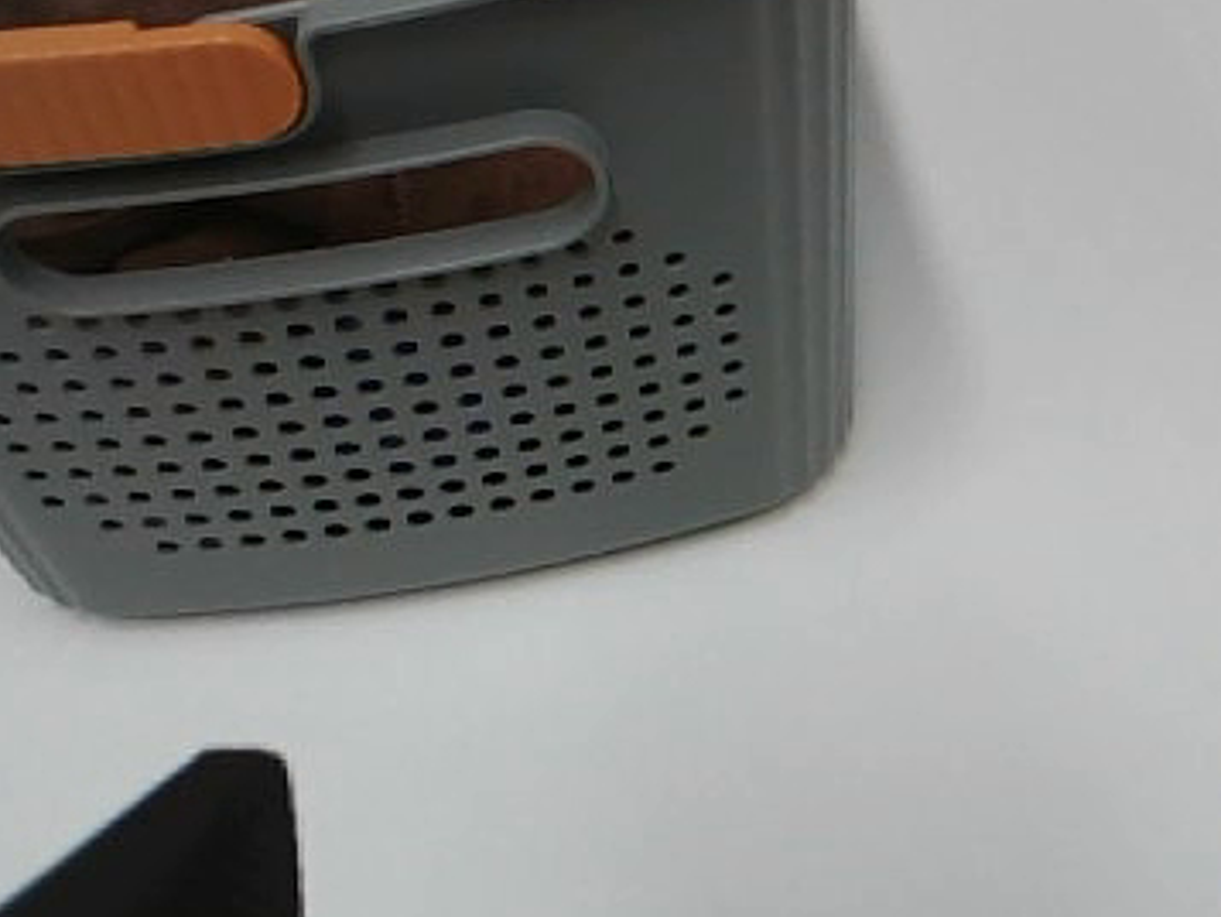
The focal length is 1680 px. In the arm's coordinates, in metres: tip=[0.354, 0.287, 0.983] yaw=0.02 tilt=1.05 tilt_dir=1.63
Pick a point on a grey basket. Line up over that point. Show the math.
Grey basket: pixel (442, 364)
Spot straight below the gripper: below the picture
Gap right in the picture ≈ -0.082 m
Gap up in the picture ≈ 0.200 m
Picture right, in the arm's axes = (cos(yaw), sin(yaw)) = (cos(0.02), sin(0.02)) = (1.000, 0.020)
Picture up, in the arm's axes = (-sin(yaw), cos(yaw)) = (-0.020, 1.000)
Move = gap right × picture right + gap up × picture up = -0.082 × (1.000, 0.020) + 0.200 × (-0.020, 1.000) = (-0.086, 0.198) m
Goal = tip + move = (0.354, 0.287) + (-0.086, 0.198) = (0.268, 0.485) m
Length of the move = √((-0.086)² + 0.198²) = 0.216 m
Already lined up (within 0.02 m)? 0.216 ≥ 0.02, so no
